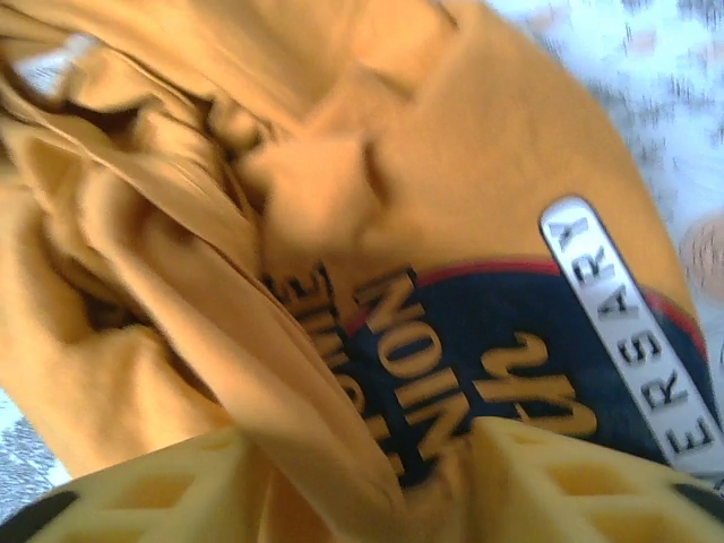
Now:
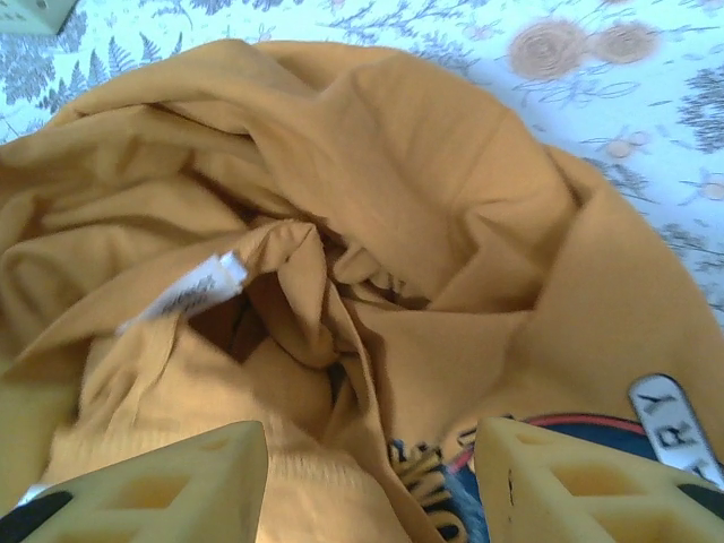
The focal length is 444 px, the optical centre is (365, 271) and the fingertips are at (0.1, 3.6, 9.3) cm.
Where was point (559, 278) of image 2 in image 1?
[431, 99]
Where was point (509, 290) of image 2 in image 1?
[373, 120]
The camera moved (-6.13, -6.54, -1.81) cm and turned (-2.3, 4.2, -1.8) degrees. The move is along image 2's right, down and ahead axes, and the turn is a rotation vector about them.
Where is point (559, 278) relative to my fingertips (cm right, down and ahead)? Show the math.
In image 1: (431, 99)
Lens distortion: small
Corrected for the turn = (431, 99) rotated by (2.3, -4.2, 1.8) degrees = (405, 81)
Shift in y = 81 − 278 = -197 px
Pixels from centre = 81 − 271 = -190 px
Depth = (focal length × move down − pixels from centre × move ahead) ÷ shift = (444 × (-6.54) − (-190) × (-1.81)) ÷ (-197) = (-2903.76 − 343.9) ÷ (-197) = -3247.66 ÷ (-197) = 16.5 cm
Right of the camera = (x − centre x) × depth ÷ focal length = (559 − 365) × 16.5 ÷ 444 = 7.2 cm
Down from the camera = (y − centre y) × depth ÷ focal length = (278 − 271) × 16.5 ÷ 444 = 0.3 cm
Offset = (right, down, depth) − fingertips = (7.2, 0.3, 16.5) − (0.1, 3.6, 9.3) = (7.1, -3.3, 7.2) cm
If I closed now, would that point be between the fingertips? no
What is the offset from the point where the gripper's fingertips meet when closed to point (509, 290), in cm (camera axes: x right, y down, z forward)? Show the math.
In image 1: (373, 120)
Lens distortion: small
Corrected for the turn = (373, 120) rotated by (2.3, -4.2, 1.8) degrees = (345, 99)
Shift in y = 99 − 290 = -191 px
Pixels from centre = 99 − 271 = -172 px
Depth = (focal length × move down − pixels from centre × move ahead) ÷ shift = (444 × (-6.54) − (-172) × (-1.81)) ÷ (-191) = (-2903.76 − 311.32) ÷ (-191) = -3215.08 ÷ (-191) = 16.8 cm
Right of the camera = (x − centre x) × depth ÷ focal length = (509 − 365) × 16.8 ÷ 444 = 5.4 cm
Down from the camera = (y − centre y) × depth ÷ focal length = (290 − 271) × 16.8 ÷ 444 = 0.7 cm
Offset = (right, down, depth) − fingertips = (5.4, 0.7, 16.8) − (0.1, 3.6, 9.3) = (5.3, -2.9, 7.5) cm
If I closed now, would that point be between the fingertips? no
